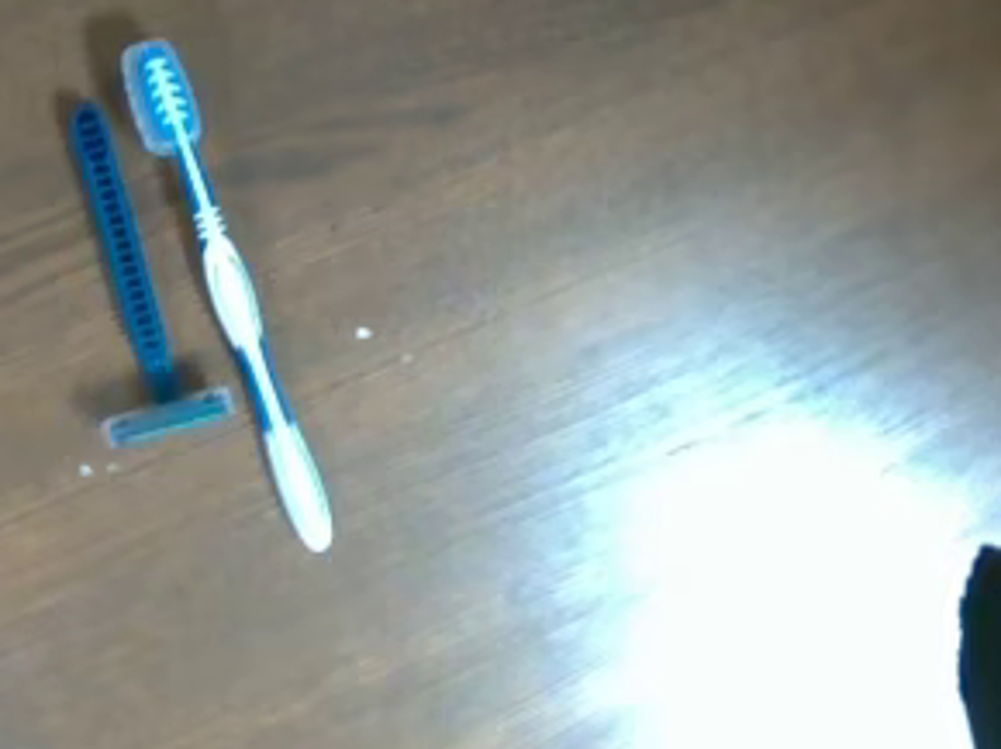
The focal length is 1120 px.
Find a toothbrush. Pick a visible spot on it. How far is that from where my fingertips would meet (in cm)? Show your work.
Where the fingertips would meet: at (374, 629), depth: about 9.5 cm
Toothbrush: at (167, 119), depth: about 36.7 cm
Forward = object depth - fingertip depth = 36.7 - 9.5 = 27.2 cm
Right of the fingertips: about -6.8 cm
Down from the fingertips: about -6.7 cm
Distance = sqrt(forward^2 + right^2 + down^2) = sqrt(27.2^2 + (-6.8)^2 + (-6.7)^2) = 28.8 cm
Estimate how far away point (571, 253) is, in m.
0.42
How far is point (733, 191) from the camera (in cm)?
42.5
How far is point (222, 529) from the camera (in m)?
0.40
